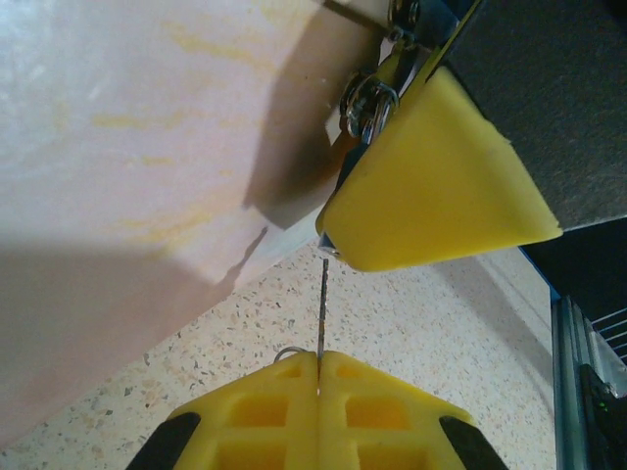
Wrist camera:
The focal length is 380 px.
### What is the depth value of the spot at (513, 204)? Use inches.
Depth: 2.6in.

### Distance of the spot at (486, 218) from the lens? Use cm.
Close to 6.8cm.

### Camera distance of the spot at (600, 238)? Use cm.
The spot at (600, 238) sits about 63.7cm away.

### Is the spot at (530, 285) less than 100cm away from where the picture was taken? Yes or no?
yes

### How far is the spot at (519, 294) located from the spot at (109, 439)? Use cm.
Estimated: 51.1cm.

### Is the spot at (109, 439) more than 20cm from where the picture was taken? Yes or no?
no

